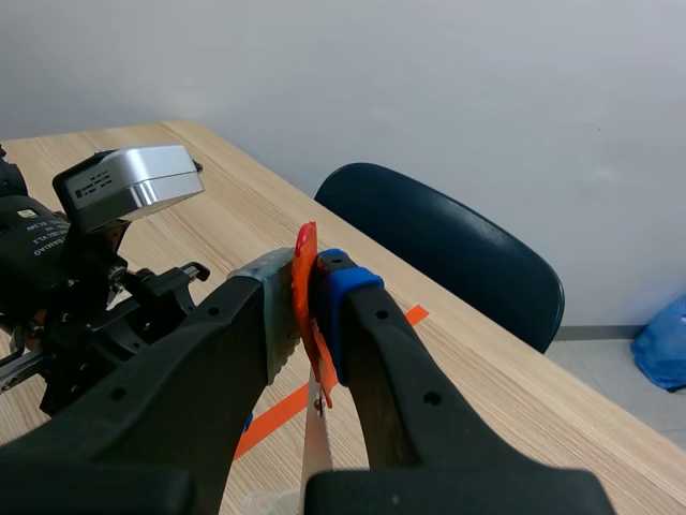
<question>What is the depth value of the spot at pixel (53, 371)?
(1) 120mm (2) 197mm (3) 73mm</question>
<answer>2</answer>
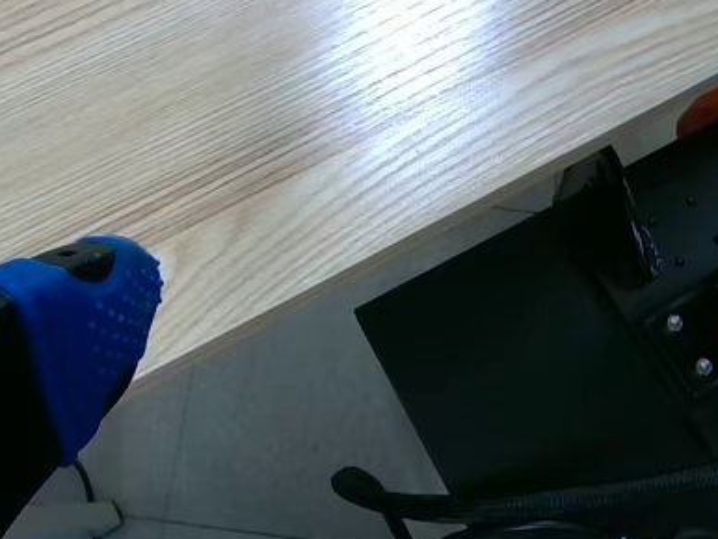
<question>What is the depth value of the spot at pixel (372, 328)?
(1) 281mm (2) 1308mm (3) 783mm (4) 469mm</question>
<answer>4</answer>
